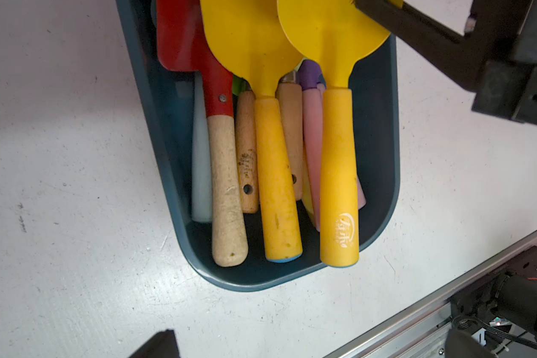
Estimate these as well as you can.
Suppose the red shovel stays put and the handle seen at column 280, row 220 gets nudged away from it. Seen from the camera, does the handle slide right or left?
right

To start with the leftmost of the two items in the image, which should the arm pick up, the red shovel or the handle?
the red shovel

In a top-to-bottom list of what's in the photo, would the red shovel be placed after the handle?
no

